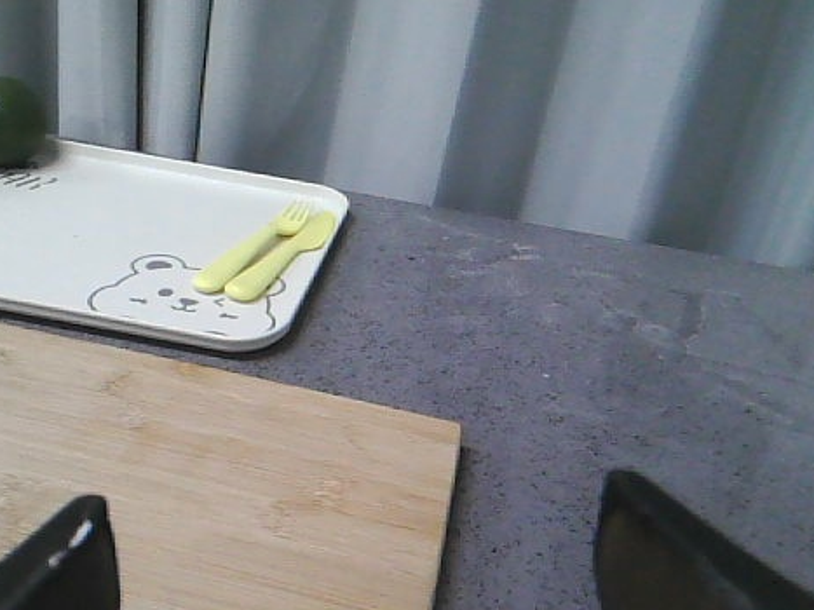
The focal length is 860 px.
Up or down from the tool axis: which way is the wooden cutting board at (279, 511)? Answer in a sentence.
It's down in the gripper's frame.
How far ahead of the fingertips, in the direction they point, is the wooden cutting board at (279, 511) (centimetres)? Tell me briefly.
About 21.0 cm.
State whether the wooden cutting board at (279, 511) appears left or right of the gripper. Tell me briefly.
The wooden cutting board at (279, 511)? left.
